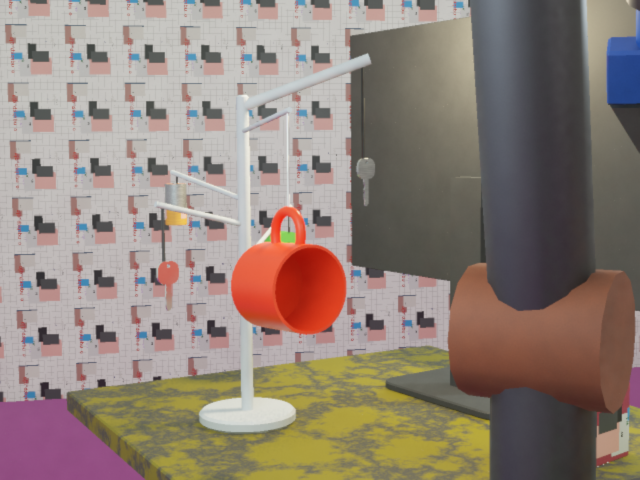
> What depth would a depth sensor at the camera report for the surface at (x=509, y=76), in inches?
About 22.9 in
> Camera-to-mug at (x=298, y=282) range, in inches?
About 40.8 in
> which one closer to camera, the surface at (x=100, y=143) or the key at (x=366, y=174)?
The key at (x=366, y=174)
> Tell me the distance from the viewpoint to the battery at (x=176, y=198). (in inches)
About 47.0 in
> how far apart the key at (x=366, y=174) and the battery at (x=176, y=198)
(in inches)
About 9.2 in
> Please report the distance between the lens and the surface at (x=610, y=150). (in inches)
About 42.7 in
> distance from camera to the surface at (x=288, y=14), in inches?
About 167.2 in
> What's the distance from my viewpoint to the surface at (x=505, y=456), in inches?
About 25.2 in
